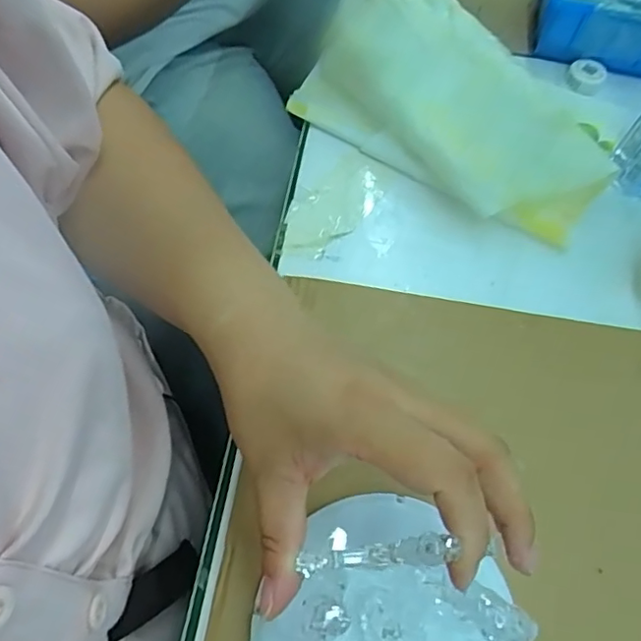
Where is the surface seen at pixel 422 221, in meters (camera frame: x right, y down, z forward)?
(0.072, -0.070, 0.409)

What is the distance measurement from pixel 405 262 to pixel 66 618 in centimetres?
27.6

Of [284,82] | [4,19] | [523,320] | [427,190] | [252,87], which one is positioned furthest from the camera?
[284,82]

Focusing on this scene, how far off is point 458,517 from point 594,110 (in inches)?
15.64

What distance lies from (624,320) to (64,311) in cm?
33.5

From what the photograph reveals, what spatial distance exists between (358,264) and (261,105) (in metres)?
0.324

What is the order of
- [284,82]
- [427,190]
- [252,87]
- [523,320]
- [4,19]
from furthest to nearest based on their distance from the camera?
[284,82] > [252,87] > [427,190] > [523,320] > [4,19]

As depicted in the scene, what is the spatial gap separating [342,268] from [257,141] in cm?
29.1

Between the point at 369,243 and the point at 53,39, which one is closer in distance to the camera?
the point at 53,39

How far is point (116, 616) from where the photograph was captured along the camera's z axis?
10.45 inches

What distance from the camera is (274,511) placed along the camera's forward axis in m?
0.226

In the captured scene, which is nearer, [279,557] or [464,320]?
[279,557]

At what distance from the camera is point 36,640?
0.205 meters

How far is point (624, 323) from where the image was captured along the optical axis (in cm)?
37.5

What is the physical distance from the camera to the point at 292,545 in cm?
22.1

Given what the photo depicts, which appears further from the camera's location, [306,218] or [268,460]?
[306,218]

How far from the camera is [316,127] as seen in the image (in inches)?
17.00

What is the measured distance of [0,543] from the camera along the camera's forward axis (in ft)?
0.612

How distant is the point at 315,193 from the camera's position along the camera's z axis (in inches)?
16.18

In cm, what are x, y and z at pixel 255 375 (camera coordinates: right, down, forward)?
(-2.7, 2.3, 24.2)

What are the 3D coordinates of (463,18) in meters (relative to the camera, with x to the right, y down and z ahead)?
(0.114, -0.241, 0.459)

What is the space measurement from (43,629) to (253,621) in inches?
4.35

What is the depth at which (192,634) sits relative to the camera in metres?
0.291
